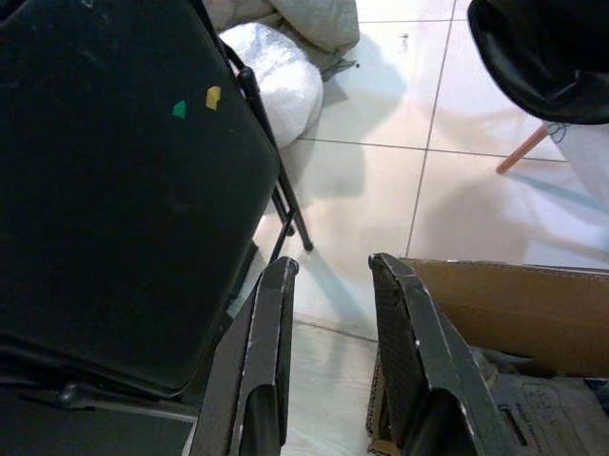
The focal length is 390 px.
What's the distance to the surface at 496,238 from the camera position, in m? 0.847m.
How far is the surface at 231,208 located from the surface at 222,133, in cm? 9.4cm.
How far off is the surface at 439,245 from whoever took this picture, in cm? 86.3cm.
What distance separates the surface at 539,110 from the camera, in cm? 50.0cm.
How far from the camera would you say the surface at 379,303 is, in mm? 98mm.
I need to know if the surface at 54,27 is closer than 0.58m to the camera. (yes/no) Yes.
